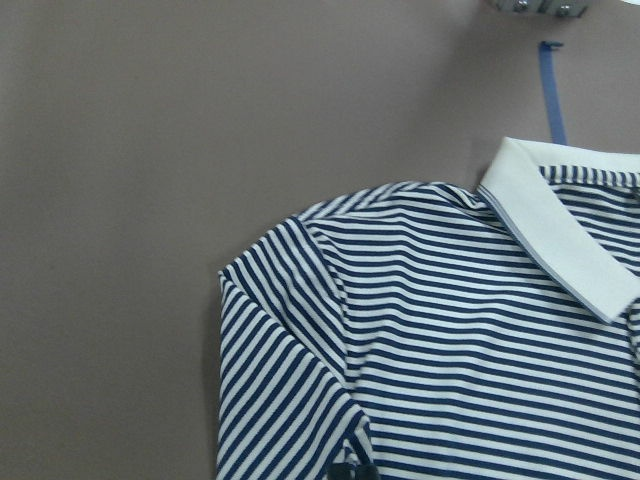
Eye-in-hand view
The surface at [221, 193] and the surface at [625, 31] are 33 centimetres apart.
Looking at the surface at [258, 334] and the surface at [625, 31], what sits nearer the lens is the surface at [258, 334].
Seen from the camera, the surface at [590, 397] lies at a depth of 24 centimetres.
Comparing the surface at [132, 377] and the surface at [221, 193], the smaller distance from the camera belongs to the surface at [132, 377].
